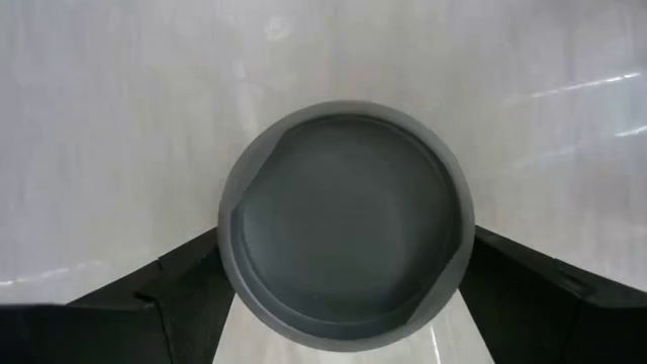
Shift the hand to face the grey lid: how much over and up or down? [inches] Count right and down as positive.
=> [-0.1, -0.5]
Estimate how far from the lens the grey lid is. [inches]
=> 3.7
